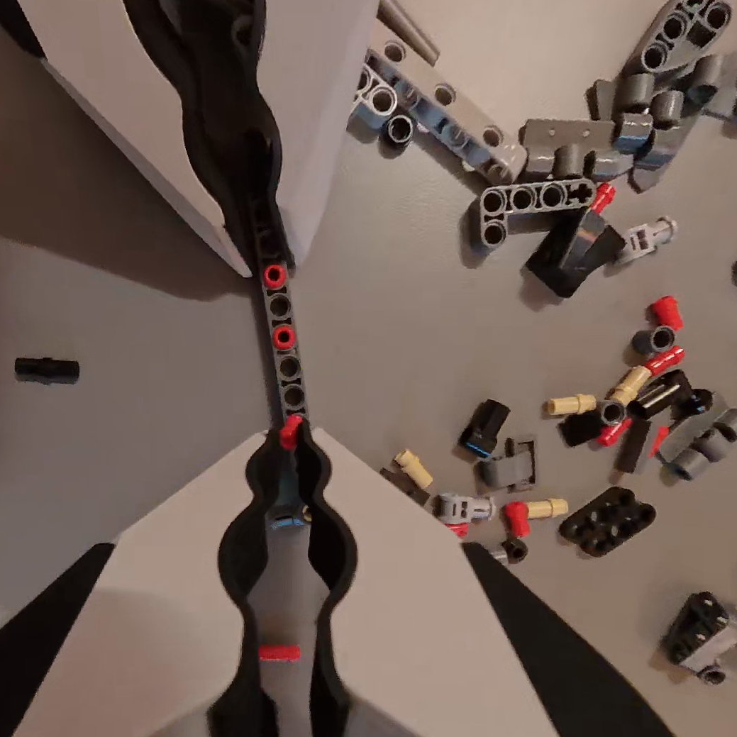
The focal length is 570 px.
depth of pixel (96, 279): 0.156 m
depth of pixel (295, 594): 0.164 m
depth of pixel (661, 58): 0.179 m
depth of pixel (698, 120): 0.189 m
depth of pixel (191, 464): 0.159 m
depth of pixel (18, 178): 0.153 m
